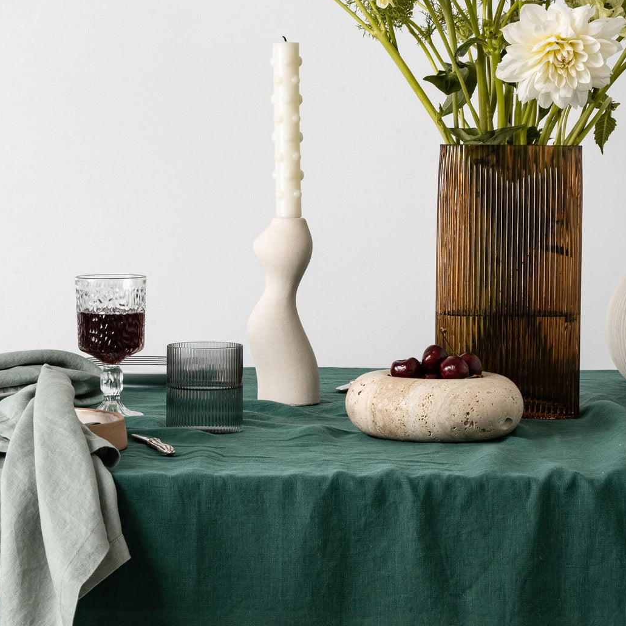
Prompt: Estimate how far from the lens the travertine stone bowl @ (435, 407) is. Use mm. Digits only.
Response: 1538

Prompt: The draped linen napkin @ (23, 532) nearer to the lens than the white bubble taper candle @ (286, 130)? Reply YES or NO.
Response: YES

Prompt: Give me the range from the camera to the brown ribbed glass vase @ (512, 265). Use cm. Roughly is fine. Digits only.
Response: 164

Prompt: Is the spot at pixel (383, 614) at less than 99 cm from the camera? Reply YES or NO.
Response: NO

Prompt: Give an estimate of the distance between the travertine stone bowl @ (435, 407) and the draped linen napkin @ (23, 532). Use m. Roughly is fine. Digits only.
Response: 0.43

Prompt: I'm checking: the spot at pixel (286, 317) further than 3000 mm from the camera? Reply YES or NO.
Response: NO

